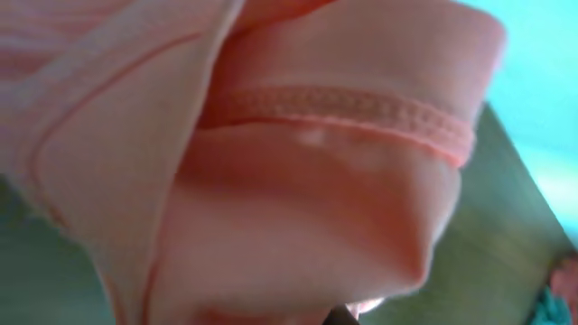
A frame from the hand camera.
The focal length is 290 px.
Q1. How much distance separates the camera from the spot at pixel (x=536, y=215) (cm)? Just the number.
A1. 53.2

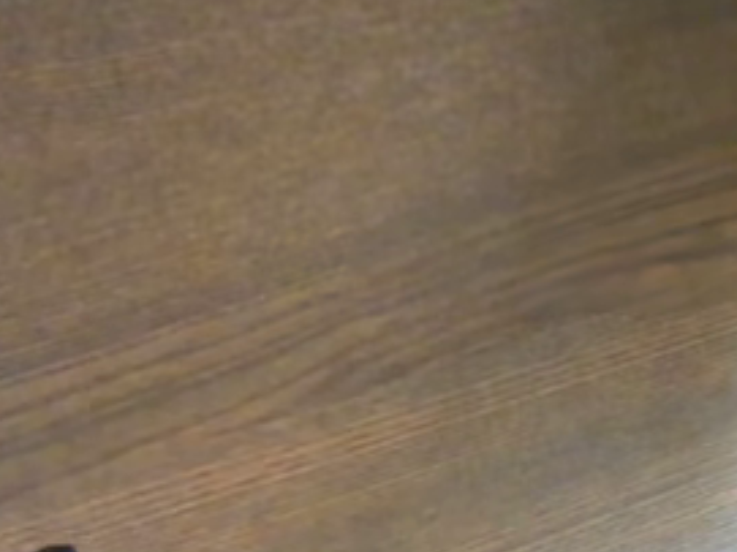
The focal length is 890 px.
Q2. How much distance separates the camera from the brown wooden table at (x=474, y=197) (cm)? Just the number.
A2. 28.6

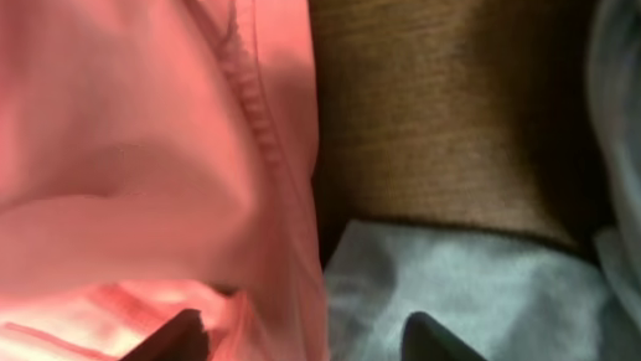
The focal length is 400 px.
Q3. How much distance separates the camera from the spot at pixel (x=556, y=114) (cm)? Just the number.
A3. 10.1

